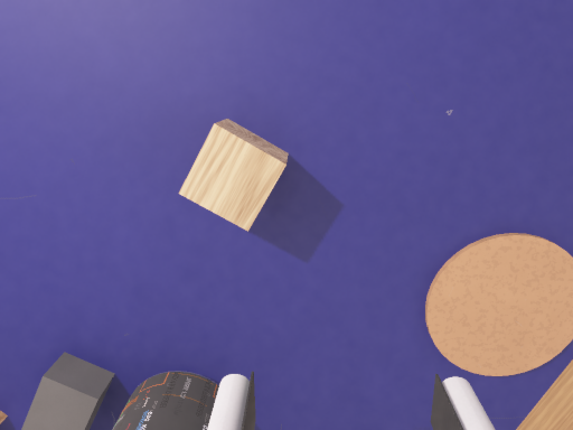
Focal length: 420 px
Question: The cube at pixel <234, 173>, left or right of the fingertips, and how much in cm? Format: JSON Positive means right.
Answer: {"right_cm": -4.7}

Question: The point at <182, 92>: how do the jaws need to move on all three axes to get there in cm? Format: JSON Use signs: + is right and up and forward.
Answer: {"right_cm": -7.9, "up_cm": 10.1, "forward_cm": 10.8}

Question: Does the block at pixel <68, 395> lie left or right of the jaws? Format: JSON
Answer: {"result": "left"}

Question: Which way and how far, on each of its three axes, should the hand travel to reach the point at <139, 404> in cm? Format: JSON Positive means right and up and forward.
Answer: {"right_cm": -10.8, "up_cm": -7.3, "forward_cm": 7.5}

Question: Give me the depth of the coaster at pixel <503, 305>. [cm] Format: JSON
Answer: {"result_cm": 24.8}

